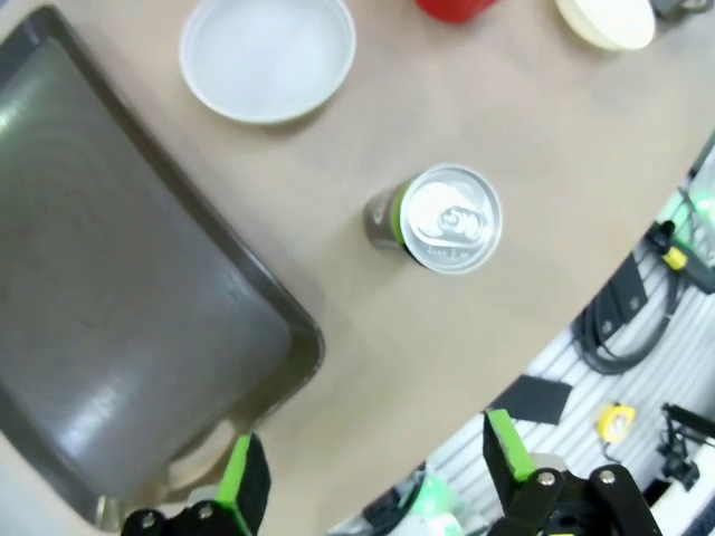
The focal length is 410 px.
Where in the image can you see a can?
[447, 219]

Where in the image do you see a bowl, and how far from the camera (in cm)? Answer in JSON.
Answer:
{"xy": [269, 57], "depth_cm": 25.9}

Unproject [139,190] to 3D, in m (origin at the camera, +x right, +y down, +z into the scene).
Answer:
(-0.147, -0.061, 0.255)

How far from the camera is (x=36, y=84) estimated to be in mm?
221

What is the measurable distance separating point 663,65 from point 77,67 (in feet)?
2.109

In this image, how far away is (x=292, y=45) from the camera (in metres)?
0.259

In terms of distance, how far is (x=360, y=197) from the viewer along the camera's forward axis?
299mm

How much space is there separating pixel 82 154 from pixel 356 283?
23.0 cm

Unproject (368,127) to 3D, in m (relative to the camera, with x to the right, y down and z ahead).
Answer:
(0.015, -0.113, 0.293)

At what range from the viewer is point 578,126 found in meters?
0.340

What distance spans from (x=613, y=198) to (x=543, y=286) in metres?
0.136

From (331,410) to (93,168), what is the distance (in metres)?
0.260

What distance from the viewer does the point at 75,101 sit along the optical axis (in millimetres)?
233

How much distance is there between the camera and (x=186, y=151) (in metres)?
0.263

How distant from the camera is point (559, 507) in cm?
7.9

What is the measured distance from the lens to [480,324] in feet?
1.100
